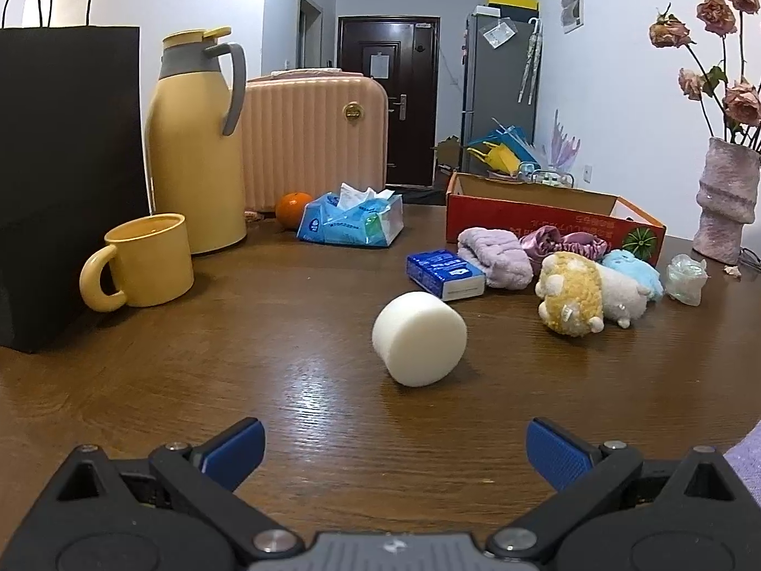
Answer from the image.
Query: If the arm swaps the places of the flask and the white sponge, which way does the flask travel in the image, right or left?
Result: right
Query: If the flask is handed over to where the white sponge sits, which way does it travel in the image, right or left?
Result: right
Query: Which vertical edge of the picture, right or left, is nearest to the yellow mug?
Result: left
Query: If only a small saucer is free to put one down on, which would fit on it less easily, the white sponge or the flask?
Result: the flask
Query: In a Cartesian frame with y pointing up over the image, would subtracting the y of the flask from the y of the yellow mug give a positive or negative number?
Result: negative
